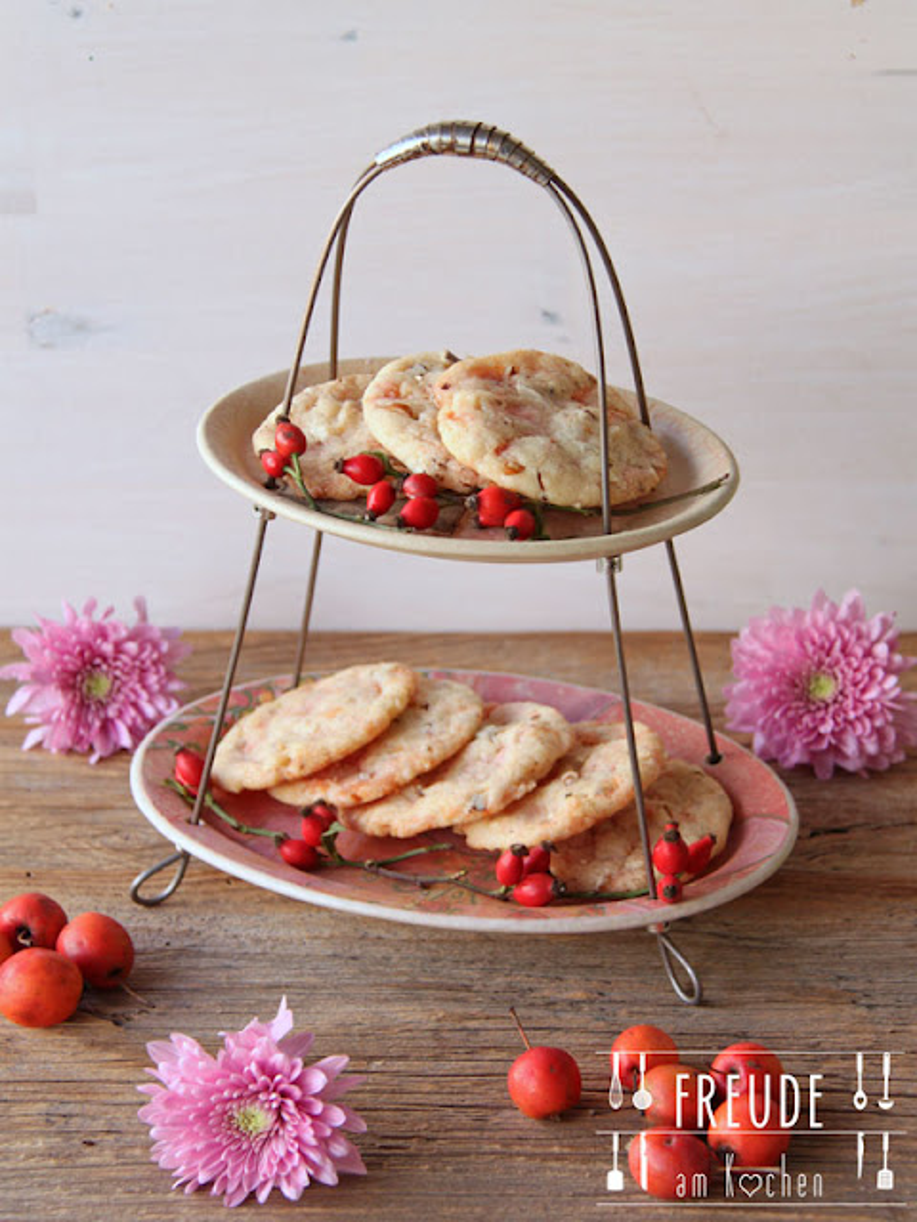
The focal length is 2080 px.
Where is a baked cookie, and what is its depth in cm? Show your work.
Pixel: (474, 774)
Edge pixels: (367, 835), (566, 722)
Span in pixels = √((566 - 367)² + (835 - 722)²) = 229 px
Actual span ≈ 7.9 cm
Distance from the camera = focal length · actual span / span in pixels = 2080 · 7.9 / 229 = 71.8 cm
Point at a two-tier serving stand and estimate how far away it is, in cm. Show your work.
Pixel: (621, 535)
Edge pixels: (392, 146), (690, 1001)
Span in pixels = √((690 - 392)² + (1001 - 146)²) = 905 px
Actual span ≈ 30.3 cm
Distance from the camera = focal length · actual span / span in pixels = 2080 · 30.3 / 905 = 69.6 cm
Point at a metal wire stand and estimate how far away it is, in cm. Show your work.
Pixel: (612, 564)
Edge pixels: (459, 121), (681, 999)
Span in pixels = √((681 - 459)² + (999 - 121)²) = 906 px
Actual span ≈ 29.0 cm
Distance from the camera = focal length · actual span / span in pixels = 2080 · 29.0 / 906 = 66.6 cm
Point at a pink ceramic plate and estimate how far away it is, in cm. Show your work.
Pixel: (451, 900)
Edge pixels: (142, 808), (795, 837)
Span in pixels = √((795 - 142)² + (837 - 808)²) = 654 px
Actual span ≈ 22.8 cm
Distance from the camera = focal length · actual span / span in pixels = 2080 · 22.8 / 654 = 72.5 cm
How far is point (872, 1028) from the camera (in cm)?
67.3
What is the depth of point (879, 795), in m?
0.820
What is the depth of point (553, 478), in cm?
67.2
